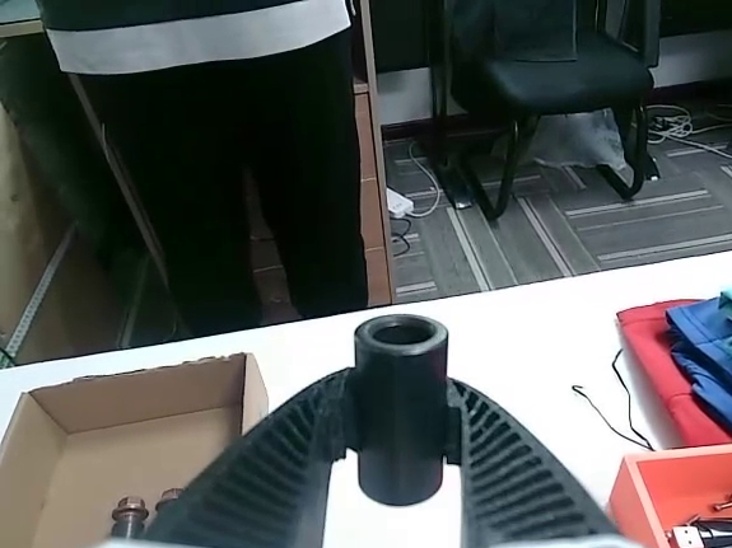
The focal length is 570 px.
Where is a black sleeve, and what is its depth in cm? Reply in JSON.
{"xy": [401, 363], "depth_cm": 12.6}
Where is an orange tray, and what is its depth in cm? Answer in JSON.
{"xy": [643, 488], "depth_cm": 30.0}
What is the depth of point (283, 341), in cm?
46.3
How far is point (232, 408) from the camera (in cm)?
41.6
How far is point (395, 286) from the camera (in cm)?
136.9
